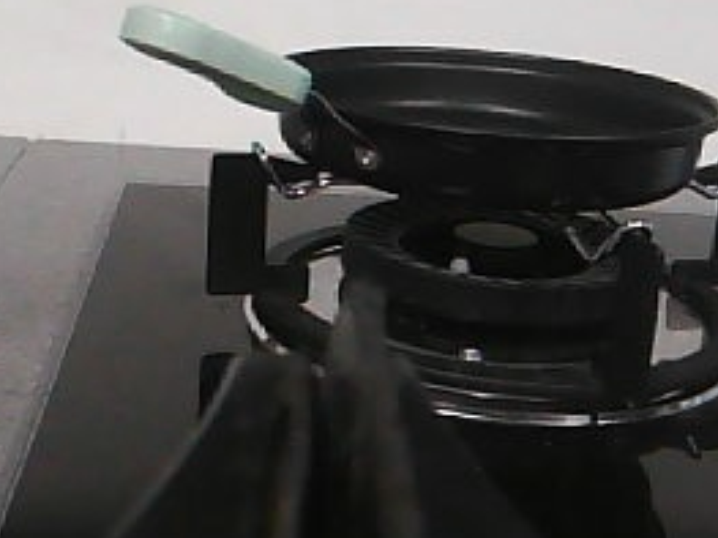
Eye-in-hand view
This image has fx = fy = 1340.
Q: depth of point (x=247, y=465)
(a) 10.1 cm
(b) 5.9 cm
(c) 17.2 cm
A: a
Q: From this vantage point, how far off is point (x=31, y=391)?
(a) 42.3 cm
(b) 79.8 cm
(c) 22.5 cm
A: a
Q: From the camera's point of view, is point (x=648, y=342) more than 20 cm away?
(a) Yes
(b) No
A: a
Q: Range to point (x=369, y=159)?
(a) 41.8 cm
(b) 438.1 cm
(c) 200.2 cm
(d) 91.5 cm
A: a
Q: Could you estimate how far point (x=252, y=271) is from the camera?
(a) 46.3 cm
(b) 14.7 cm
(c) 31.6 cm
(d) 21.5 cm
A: a
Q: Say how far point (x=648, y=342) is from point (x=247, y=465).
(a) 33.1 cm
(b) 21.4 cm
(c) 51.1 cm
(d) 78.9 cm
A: a
